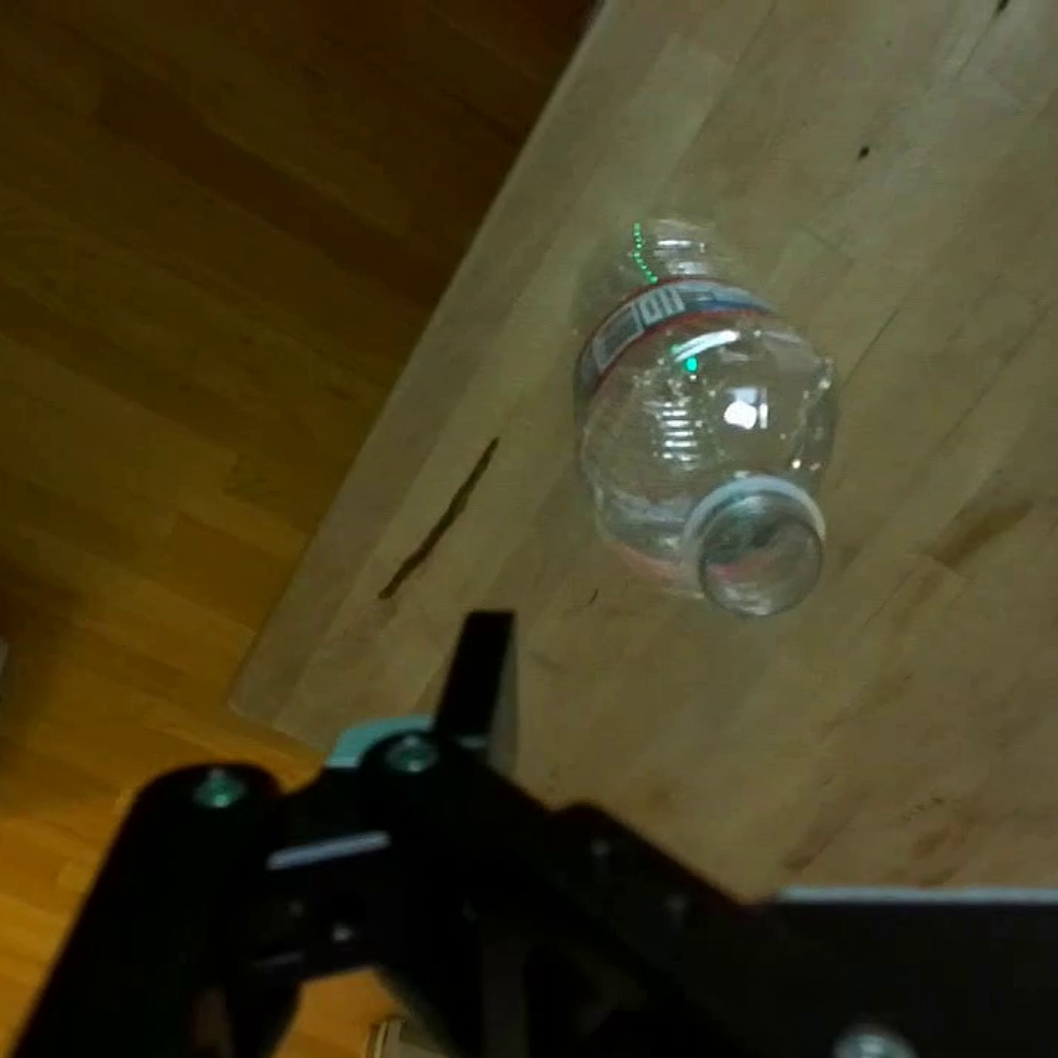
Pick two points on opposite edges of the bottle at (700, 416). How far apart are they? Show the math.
Physical size: about 5.9 cm
Endpoints: (578, 408), (833, 426)
Size in pixels = sqrt((833 - 578)^2 + (426 - 408)^2) = 256 px
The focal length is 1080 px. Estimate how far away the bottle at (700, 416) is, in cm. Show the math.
Distance = focal length * physical size / size in pixels = 1080 * 5.9 / 256 = 24.9 cm
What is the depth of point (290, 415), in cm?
135.5
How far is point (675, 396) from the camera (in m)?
0.233
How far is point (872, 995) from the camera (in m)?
0.074
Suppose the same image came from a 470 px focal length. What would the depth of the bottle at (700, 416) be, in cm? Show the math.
Distance = focal length * physical size / size in pixels = 470 * 5.9 / 256 = 10.8 cm
